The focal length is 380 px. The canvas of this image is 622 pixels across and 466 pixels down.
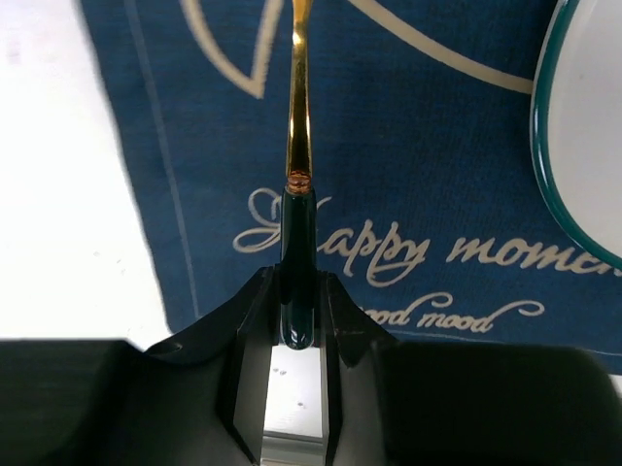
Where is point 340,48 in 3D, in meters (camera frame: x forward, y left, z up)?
(0.127, -0.010, 0.063)

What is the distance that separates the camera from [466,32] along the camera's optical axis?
0.121 m

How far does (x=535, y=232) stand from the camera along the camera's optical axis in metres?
0.163

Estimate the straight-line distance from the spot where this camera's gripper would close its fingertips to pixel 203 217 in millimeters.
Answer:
58

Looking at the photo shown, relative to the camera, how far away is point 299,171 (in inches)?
4.68

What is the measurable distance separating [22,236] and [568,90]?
25.3 cm

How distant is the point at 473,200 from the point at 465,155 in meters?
0.021

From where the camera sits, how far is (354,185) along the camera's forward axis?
0.159 m

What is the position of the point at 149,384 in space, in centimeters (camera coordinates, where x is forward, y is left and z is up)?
(4.6, 2.0, -1.8)

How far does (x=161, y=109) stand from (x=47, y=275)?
137 millimetres

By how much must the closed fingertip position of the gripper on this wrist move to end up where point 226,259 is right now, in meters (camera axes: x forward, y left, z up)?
(0.042, 0.036, 0.005)

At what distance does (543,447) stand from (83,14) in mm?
168

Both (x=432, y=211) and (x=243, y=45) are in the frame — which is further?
(x=432, y=211)

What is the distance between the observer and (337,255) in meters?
0.183

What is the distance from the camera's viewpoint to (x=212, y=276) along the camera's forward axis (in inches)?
7.84

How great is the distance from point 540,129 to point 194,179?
132 millimetres

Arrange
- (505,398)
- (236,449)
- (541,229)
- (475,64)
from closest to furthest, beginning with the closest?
(505,398), (236,449), (475,64), (541,229)

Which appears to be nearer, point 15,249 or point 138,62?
point 138,62

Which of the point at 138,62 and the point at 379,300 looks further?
the point at 379,300

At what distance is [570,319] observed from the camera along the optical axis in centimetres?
19.1

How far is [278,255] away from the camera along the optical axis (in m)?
0.186

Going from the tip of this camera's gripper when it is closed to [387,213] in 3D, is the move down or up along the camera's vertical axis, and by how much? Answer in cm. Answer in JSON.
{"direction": "up", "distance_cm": 2.7}

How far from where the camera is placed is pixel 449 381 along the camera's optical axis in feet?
0.103

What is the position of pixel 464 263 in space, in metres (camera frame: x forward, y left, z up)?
(0.177, -0.071, -0.013)

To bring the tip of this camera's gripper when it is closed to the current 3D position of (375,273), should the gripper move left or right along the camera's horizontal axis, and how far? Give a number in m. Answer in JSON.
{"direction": "right", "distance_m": 0.037}

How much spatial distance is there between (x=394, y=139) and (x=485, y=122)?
33 millimetres

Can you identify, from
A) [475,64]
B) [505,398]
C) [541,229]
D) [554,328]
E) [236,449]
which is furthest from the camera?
[554,328]
